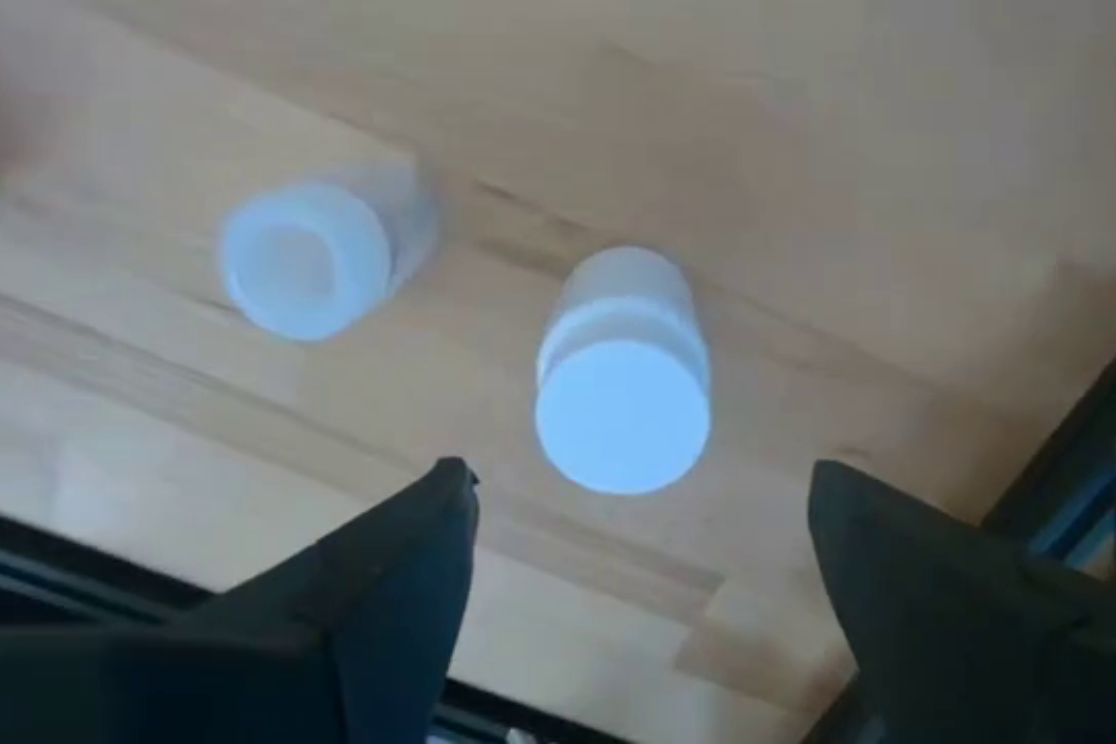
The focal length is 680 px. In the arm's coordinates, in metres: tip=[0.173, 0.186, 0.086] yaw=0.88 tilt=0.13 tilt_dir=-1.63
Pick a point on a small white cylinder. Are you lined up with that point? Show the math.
Small white cylinder: at (623, 410)
Going straight down, the gripper lands at: (658, 424)
Offset right in the picture ≈ -0.008 m
Offset up in the picture ≈ 0.003 m
Picture right, in the arm's axes = (cos(yaw), sin(yaw)) = (cos(0.88), sin(0.88)) = (0.637, 0.771)
Picture up, in the arm's axes = (-sin(yaw), cos(yaw)) = (-0.771, 0.637)
Move = offset right * picture right + offset up * picture up = -0.008 * (0.637, 0.771) + 0.003 * (-0.771, 0.637) = (-0.007, -0.004) m
Target = tip + move = (0.173, 0.186) + (-0.007, -0.004) = (0.166, 0.182) m
Length of the move = sqrt((-0.007)^2 + (-0.004)^2) = 0.008 m
Lined up (within 0.02 m)? 0.008 < 0.02, so yes
